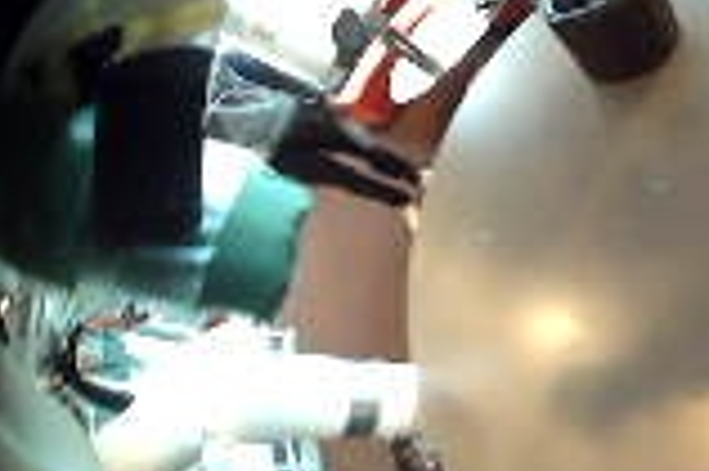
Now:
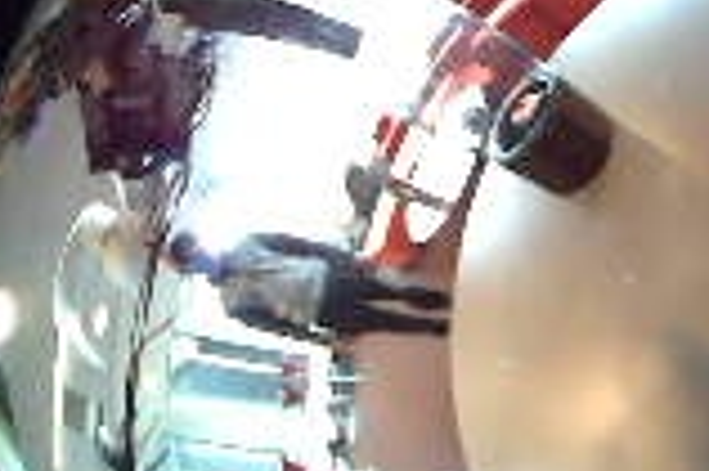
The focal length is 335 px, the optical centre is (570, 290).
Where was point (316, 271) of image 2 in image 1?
[282, 107]
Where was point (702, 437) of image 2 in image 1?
[683, 366]
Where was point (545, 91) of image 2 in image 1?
out of view
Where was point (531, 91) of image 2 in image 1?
out of view
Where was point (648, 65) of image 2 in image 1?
out of view
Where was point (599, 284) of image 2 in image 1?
[614, 184]
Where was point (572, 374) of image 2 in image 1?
[556, 268]
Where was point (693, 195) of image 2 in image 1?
out of view
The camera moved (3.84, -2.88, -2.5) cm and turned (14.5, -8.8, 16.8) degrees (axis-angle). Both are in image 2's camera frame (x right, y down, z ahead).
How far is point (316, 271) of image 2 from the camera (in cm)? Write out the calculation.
Same point in image 1: (282, 107)
Lens distortion: too large to triangulate
Depth ≈ 130.1 cm
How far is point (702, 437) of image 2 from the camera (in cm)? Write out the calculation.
Same point in image 1: (683, 366)
Lens distortion: too large to triangulate
Depth ≈ 22.3 cm
